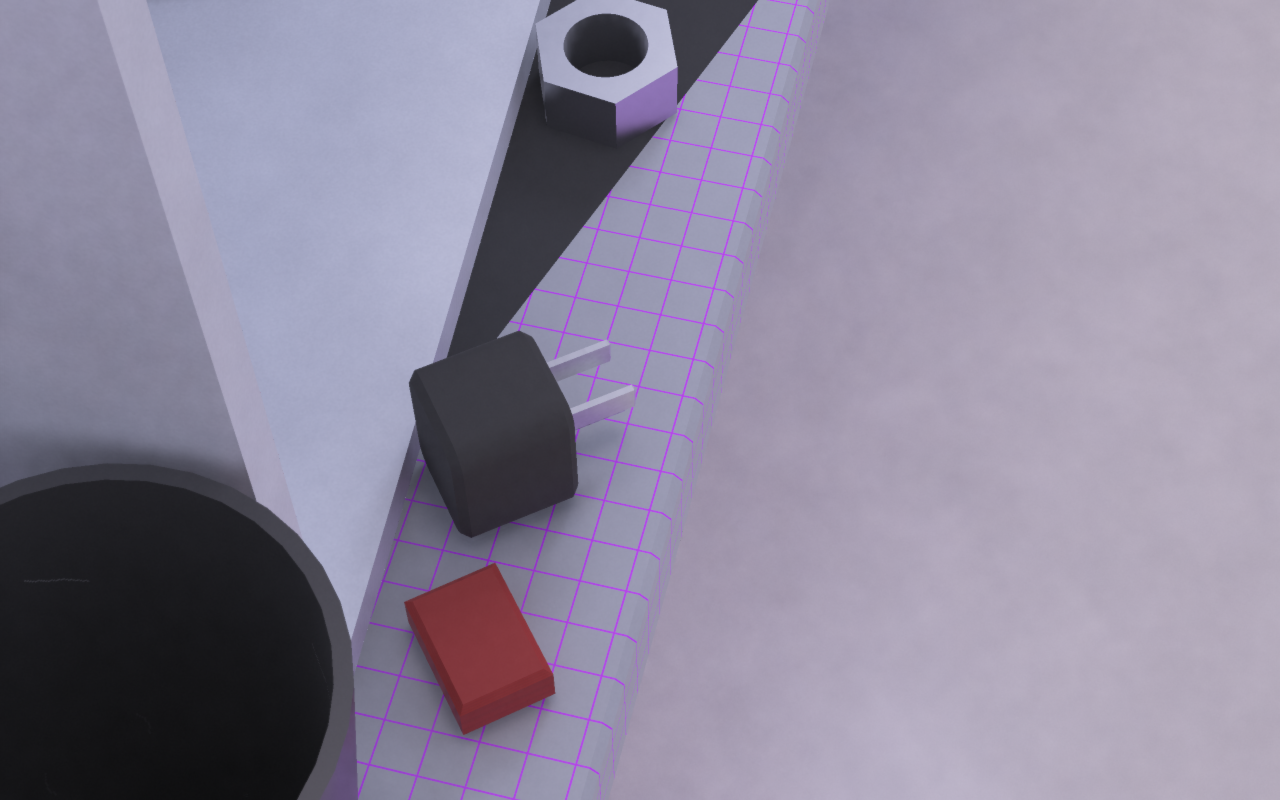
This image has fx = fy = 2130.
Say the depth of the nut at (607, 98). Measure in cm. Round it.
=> 50 cm
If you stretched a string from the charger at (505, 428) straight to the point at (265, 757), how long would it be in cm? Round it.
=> 8 cm
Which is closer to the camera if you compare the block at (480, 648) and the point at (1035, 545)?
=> the block at (480, 648)
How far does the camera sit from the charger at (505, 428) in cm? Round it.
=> 43 cm
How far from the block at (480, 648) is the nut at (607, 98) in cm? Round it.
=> 14 cm
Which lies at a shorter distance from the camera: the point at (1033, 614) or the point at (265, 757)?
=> the point at (265, 757)
